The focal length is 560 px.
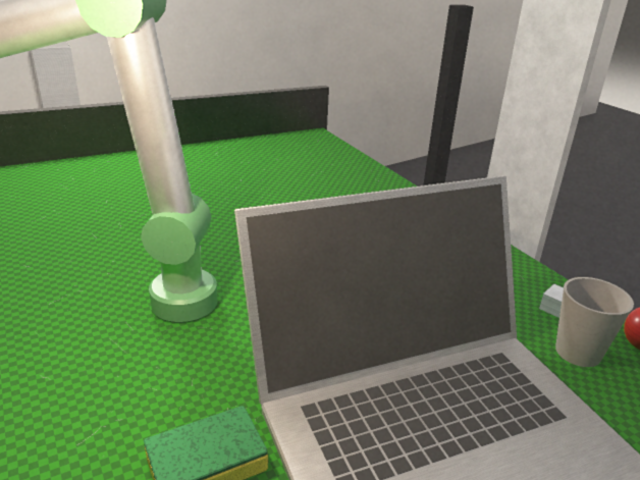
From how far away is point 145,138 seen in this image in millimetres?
625

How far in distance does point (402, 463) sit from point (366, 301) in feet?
0.577

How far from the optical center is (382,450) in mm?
545

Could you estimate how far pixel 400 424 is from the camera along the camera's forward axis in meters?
0.574

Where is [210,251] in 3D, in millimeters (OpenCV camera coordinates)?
(-173, 18, 890)

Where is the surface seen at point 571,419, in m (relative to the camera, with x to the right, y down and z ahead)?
(0.269, 0.192, 0.589)

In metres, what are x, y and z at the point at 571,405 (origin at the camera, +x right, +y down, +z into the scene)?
(0.277, 0.182, 0.608)

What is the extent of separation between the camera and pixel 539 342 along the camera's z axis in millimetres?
720

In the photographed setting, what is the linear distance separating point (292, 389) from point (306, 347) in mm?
48

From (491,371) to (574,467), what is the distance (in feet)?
0.459

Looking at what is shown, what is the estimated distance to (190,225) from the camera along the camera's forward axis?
66.8 centimetres

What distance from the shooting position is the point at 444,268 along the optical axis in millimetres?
661

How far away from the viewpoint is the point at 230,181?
1132mm

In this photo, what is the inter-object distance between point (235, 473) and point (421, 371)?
244 millimetres

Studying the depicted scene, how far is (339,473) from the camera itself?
1.704ft

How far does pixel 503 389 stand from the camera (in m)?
0.623
